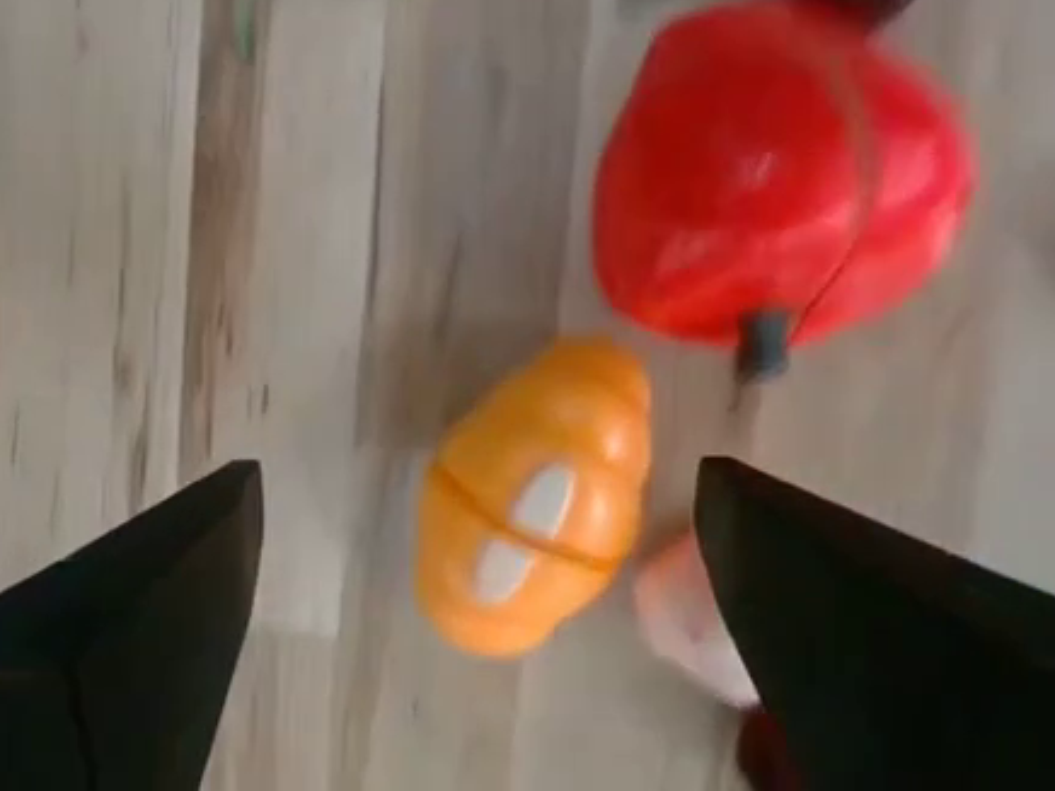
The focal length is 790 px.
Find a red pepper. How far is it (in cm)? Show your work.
Location: (782, 163)
Edge pixels: (622, 115), (945, 258)
Apparent size = sqrt((945 - 622)**2 + (258 - 115)**2) = 353 px
Real size ~ 5.6 cm
Depth = focal length * real size / apparent size = 790 * 5.6 / 353 = 12.5 cm
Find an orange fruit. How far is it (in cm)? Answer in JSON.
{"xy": [540, 494], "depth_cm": 14.4}
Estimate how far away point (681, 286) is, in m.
0.128
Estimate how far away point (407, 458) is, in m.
0.182
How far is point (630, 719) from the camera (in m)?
0.178
